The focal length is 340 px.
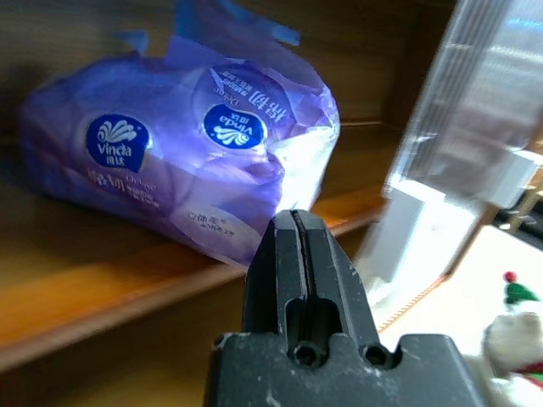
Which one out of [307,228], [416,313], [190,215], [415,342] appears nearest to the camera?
[415,342]

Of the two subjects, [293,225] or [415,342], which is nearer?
[415,342]

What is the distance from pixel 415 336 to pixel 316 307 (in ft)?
0.065

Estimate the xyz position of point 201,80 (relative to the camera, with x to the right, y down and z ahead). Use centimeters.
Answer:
(-2.9, -5.1, 13.5)

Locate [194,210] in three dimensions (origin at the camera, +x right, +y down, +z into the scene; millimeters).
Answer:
(-28, 2, 119)

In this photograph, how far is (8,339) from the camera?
9.6 centimetres

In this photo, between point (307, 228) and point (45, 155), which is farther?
point (45, 155)

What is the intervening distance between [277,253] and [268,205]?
3.5cm

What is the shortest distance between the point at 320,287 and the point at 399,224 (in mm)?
132

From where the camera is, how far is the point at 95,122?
126mm

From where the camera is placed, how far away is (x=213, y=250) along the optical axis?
0.405ft

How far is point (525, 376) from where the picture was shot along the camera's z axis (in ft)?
0.882

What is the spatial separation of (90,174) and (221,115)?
5.8 centimetres

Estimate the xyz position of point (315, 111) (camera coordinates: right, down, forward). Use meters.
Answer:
(0.018, -0.039, 0.139)

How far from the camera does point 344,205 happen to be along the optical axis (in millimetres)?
192

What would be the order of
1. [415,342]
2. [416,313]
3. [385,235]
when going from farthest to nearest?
[416,313]
[385,235]
[415,342]

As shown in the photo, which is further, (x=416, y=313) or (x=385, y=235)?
(x=416, y=313)

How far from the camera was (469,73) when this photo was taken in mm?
186

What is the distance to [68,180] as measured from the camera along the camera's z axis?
13.8cm

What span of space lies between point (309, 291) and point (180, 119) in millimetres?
80

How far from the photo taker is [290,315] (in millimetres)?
69

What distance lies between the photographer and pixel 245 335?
6.1 centimetres
